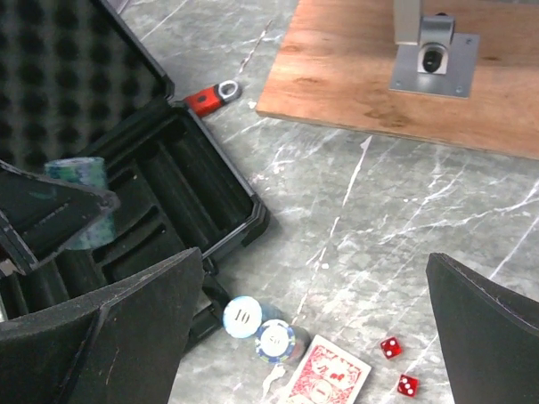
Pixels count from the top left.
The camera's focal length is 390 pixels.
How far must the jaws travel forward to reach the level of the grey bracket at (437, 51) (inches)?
Roughly 13.8 in ahead of the tips.
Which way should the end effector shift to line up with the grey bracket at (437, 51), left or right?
Right, no doubt.
